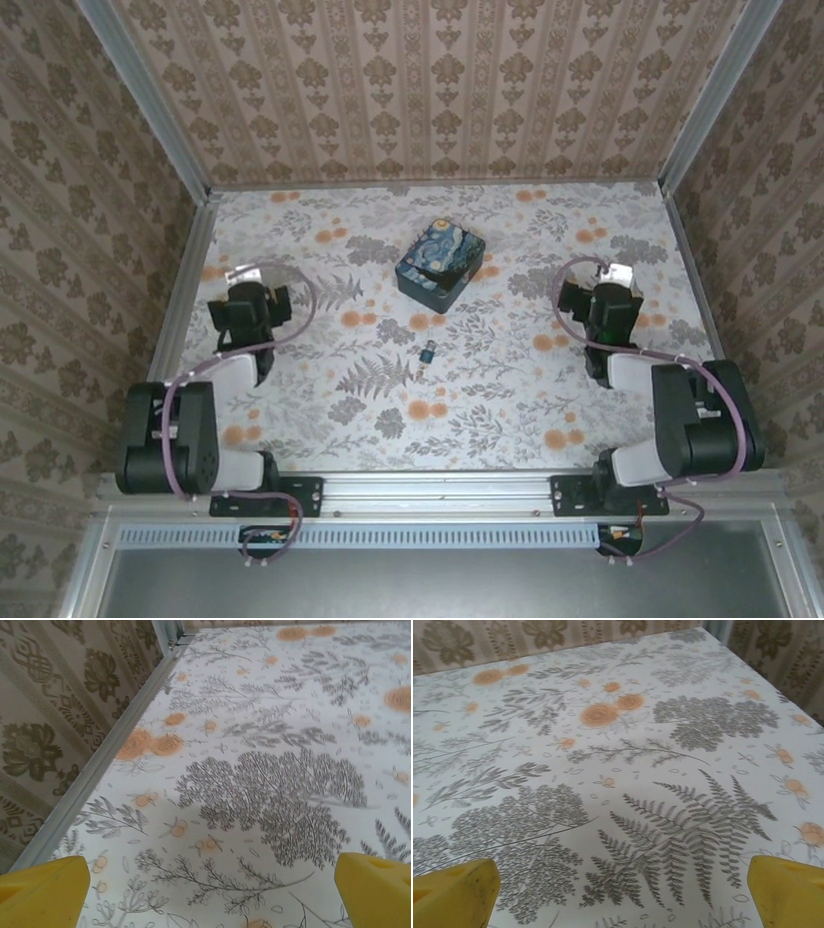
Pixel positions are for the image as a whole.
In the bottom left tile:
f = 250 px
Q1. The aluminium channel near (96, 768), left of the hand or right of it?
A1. Hmm, left.

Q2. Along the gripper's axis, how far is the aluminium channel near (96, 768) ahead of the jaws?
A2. 0.188 metres.

